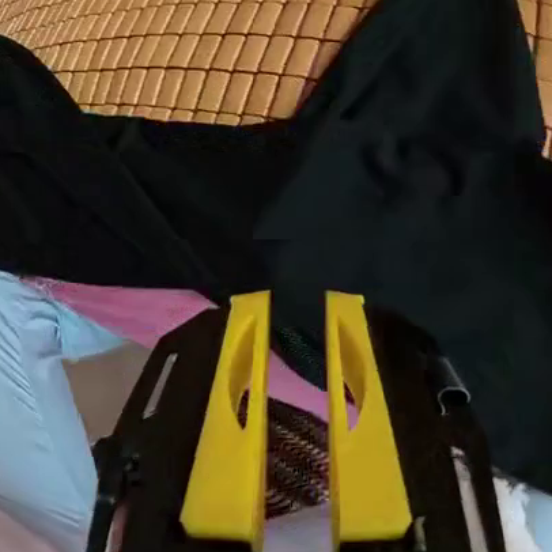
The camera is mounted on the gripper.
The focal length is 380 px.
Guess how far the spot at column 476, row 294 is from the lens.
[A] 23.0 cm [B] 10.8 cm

A

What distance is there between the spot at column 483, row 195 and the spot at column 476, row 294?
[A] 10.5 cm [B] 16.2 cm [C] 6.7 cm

C

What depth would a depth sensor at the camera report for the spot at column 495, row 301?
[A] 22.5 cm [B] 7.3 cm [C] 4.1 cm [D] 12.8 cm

A

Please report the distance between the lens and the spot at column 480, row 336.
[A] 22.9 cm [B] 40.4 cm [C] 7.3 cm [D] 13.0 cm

A

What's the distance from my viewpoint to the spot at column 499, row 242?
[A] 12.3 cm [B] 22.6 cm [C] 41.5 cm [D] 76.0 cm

B

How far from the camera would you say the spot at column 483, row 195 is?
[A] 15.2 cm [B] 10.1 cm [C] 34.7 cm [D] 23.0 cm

D

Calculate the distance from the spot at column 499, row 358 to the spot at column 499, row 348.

0.7 cm

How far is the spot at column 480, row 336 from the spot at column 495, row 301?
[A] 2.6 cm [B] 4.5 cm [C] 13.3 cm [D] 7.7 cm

A

